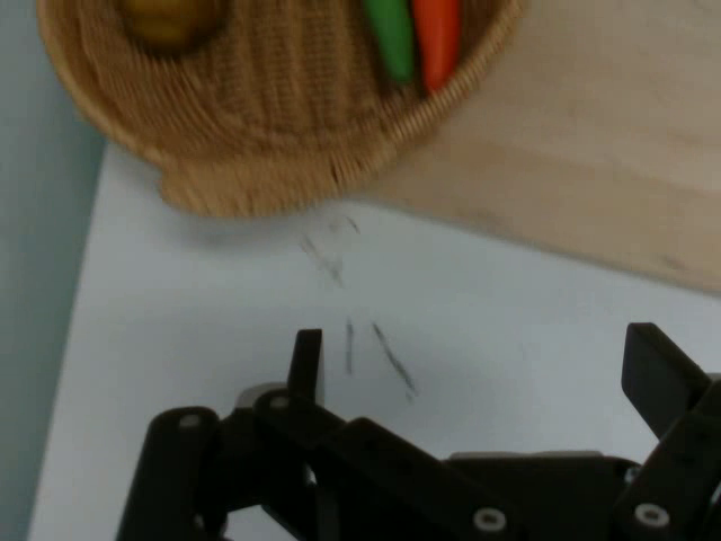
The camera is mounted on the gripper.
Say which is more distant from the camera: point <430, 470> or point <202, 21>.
Point <202, 21>.
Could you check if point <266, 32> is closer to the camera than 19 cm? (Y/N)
N.
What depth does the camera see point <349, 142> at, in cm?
36.6 cm.
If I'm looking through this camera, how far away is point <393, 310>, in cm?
36.6 cm.
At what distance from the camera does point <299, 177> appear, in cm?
33.0 cm.
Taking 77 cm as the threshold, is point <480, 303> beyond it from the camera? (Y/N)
N.
